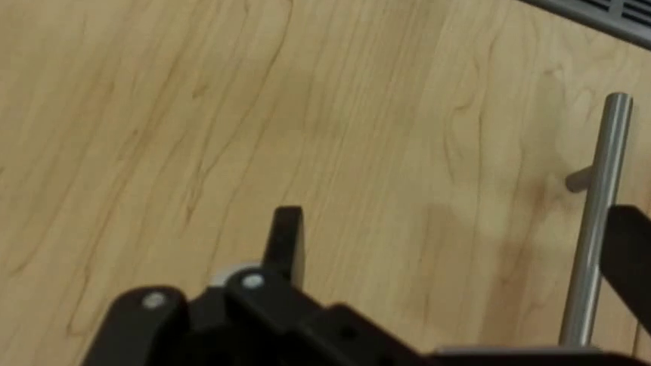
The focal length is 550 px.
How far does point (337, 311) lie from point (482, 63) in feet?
0.71

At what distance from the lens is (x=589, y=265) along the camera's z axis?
0.23m

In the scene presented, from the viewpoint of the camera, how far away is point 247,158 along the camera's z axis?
25.4 centimetres

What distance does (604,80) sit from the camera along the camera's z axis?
28.6 centimetres

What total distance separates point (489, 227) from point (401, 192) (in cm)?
4.5

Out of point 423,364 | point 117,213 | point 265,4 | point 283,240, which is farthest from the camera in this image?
point 265,4

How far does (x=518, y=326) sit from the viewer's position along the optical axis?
246mm

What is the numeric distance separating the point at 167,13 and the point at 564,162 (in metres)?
0.21

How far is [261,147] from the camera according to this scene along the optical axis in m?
0.26

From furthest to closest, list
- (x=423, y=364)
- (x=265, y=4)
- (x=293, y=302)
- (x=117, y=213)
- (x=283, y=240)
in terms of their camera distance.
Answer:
(x=265, y=4), (x=117, y=213), (x=283, y=240), (x=293, y=302), (x=423, y=364)

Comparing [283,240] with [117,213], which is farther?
[117,213]

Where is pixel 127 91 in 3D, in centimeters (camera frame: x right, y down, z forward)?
(-9.0, -4.2, 25.6)

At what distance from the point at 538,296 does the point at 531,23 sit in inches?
5.65

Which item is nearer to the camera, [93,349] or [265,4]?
[93,349]

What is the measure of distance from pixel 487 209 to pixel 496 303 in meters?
0.04

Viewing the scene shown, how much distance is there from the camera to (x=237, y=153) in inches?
9.99

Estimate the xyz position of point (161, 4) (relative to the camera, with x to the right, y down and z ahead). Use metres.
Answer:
(-0.079, -0.086, 0.269)

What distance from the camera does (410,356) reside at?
8.6 cm

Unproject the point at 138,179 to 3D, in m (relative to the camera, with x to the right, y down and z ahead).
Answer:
(-0.081, -0.002, 0.246)

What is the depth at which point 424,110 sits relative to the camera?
0.883 ft

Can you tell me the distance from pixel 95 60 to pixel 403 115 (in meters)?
0.14

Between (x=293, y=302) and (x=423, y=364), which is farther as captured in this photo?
(x=293, y=302)

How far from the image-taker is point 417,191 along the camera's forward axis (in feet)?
0.84
